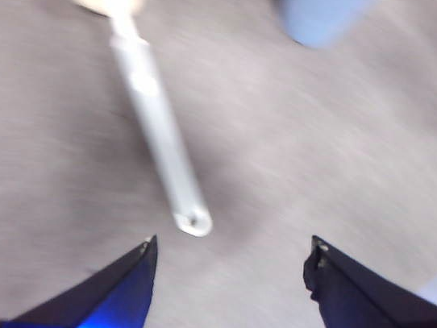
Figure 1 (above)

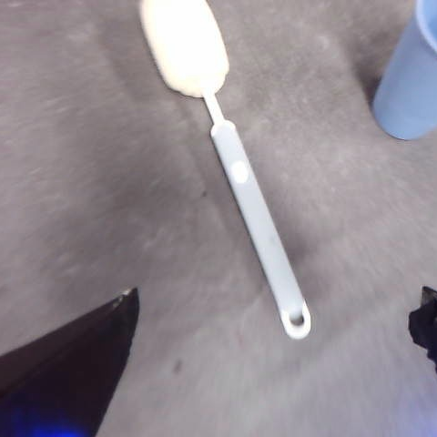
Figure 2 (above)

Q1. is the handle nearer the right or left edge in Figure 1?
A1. Left

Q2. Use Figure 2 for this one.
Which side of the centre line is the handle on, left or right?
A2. Right

